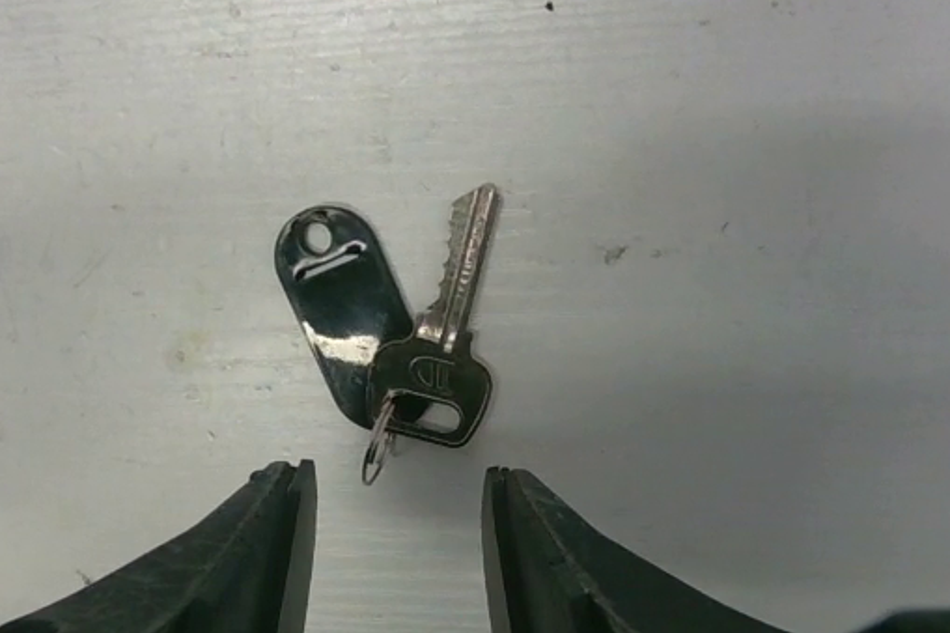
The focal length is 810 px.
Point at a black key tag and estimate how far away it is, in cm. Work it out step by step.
Pixel: (338, 281)
Edge pixels: (304, 334), (401, 290)
Size in pixels = sqrt((401 - 304)**2 + (334 - 290)**2) = 107 px
True size ~ 2.3 cm
Depth = focal length * true size / size in pixels = 810 * 2.3 / 107 = 17.4 cm
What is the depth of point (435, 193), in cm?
15.7
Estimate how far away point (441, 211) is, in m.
0.158
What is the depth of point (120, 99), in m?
0.164
